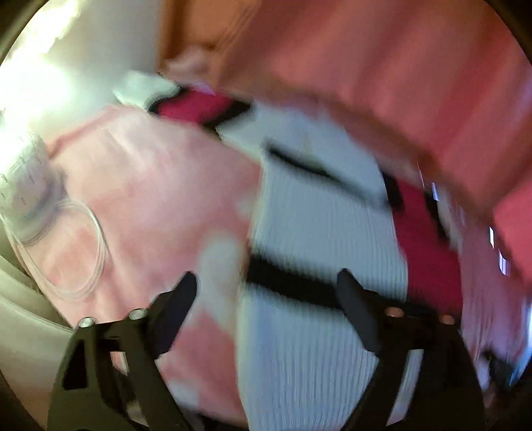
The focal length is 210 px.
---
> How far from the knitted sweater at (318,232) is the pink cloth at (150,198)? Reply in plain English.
Straight-line distance, the pink cloth at (150,198) to the knitted sweater at (318,232): 8 inches.
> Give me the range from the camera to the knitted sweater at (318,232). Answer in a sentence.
The knitted sweater at (318,232) appears at a camera distance of 10 inches.
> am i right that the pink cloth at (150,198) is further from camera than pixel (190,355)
Yep
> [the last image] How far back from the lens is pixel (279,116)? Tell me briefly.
The distance between the lens and pixel (279,116) is 15 inches.
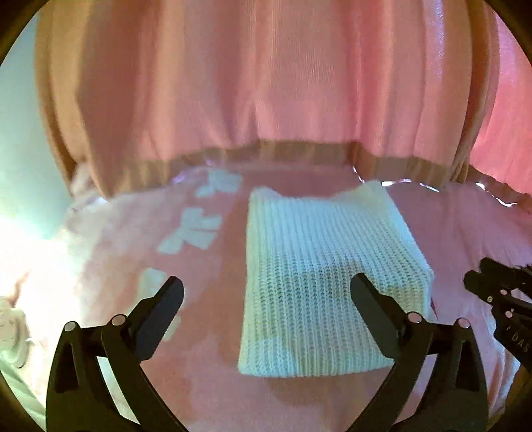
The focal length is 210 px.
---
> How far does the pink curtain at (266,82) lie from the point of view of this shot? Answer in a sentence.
In camera coordinates, the pink curtain at (266,82) has a depth of 13 inches.
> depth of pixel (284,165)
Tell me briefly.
The picture puts pixel (284,165) at a depth of 18 inches.
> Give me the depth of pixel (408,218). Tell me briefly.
In camera coordinates, pixel (408,218) has a depth of 12 inches.
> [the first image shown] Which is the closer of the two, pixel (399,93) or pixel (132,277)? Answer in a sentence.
Of pixel (399,93) and pixel (132,277), nearest the camera position is pixel (132,277).
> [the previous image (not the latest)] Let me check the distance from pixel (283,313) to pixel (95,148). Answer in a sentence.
Taking depth into account, pixel (283,313) and pixel (95,148) are 14 inches apart.
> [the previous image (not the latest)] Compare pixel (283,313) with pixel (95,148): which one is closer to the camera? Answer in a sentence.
Of pixel (283,313) and pixel (95,148), the shallower in depth is pixel (283,313).
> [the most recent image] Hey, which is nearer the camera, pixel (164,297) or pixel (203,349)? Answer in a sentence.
When pixel (164,297) and pixel (203,349) are compared by distance to the camera, the closer is pixel (164,297).
